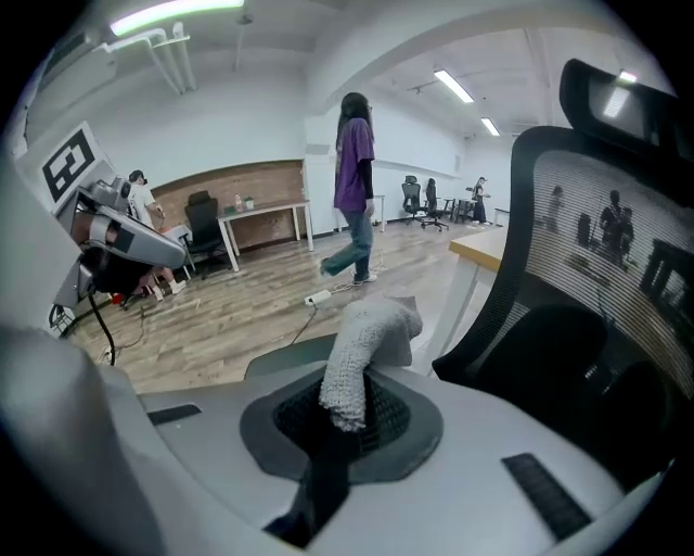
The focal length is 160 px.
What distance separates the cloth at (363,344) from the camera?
9.4 cm
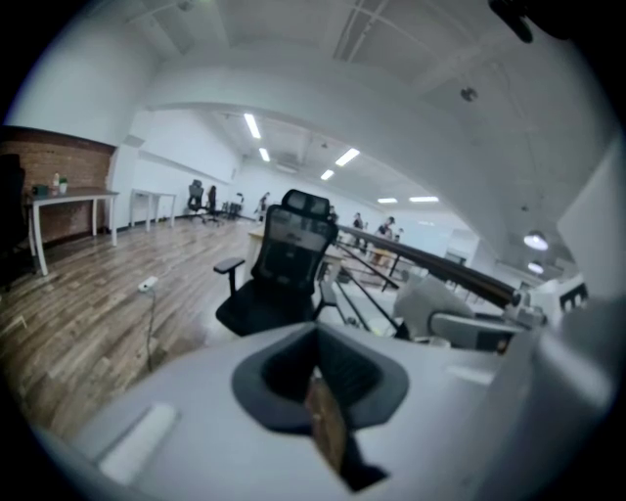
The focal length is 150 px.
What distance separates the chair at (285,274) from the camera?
100.4 cm
